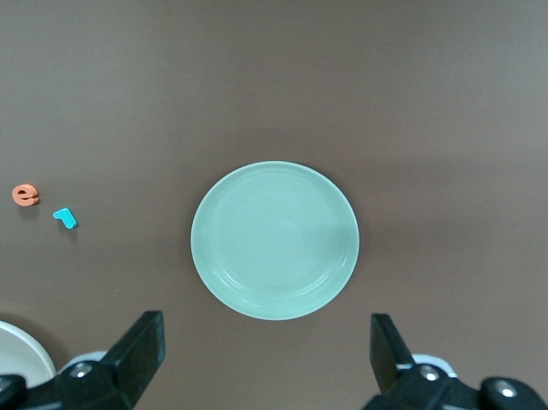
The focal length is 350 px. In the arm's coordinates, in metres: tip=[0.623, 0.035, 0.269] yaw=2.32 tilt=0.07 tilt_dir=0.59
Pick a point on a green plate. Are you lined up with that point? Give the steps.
Green plate: pixel (275, 239)
Spot straight below the gripper: (284, 201)
Error right in the picture ≈ -0.012 m
Error up in the picture ≈ -0.049 m
Picture right, in the arm's axes = (cos(yaw), sin(yaw)) = (cos(2.32), sin(2.32)) = (-0.681, 0.732)
Picture up, in the arm's axes = (-sin(yaw), cos(yaw)) = (-0.732, -0.681)
Move = error right × picture right + error up × picture up = -0.012 × (-0.681, 0.732) + (-0.049) × (-0.732, -0.681) = (0.044, 0.025) m
Target = tip + move = (0.623, 0.035) + (0.044, 0.025) = (0.667, 0.060) m
Length of the move = √(0.044² + 0.025²) = 0.051 m
Lined up (within 0.02 m)? 0.051 ≥ 0.02, so no
